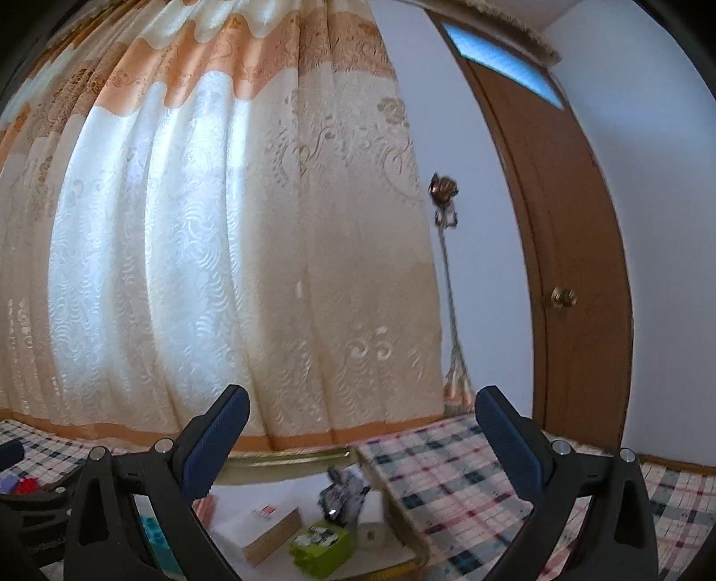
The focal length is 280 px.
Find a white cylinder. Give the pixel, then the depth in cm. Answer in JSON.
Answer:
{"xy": [371, 518], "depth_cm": 17.2}

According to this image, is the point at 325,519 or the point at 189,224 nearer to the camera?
the point at 325,519

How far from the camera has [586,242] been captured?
0.537m

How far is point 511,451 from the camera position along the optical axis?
70 mm

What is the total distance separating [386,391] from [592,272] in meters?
0.623

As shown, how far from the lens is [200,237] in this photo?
342mm

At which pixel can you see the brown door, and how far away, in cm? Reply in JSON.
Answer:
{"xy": [577, 268], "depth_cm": 56.7}

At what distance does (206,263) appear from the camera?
347 millimetres

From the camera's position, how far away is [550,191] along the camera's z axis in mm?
605

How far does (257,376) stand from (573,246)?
2.641 ft

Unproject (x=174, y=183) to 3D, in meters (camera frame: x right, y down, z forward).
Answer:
(-0.303, -0.202, 0.336)

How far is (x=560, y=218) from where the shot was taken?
59.4 cm

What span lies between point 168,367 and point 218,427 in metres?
0.370

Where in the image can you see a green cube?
(320, 543)

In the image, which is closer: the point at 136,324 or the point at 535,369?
the point at 136,324

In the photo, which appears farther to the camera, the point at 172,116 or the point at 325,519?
the point at 172,116

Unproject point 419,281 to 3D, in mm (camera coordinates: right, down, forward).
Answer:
(95, -43, 436)

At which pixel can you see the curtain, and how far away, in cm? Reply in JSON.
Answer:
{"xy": [223, 246], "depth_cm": 36.2}

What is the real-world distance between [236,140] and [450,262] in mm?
487

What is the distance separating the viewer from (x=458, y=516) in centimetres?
19.9

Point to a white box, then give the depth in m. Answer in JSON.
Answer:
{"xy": [268, 527], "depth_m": 0.168}

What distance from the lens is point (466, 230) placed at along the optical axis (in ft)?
1.845
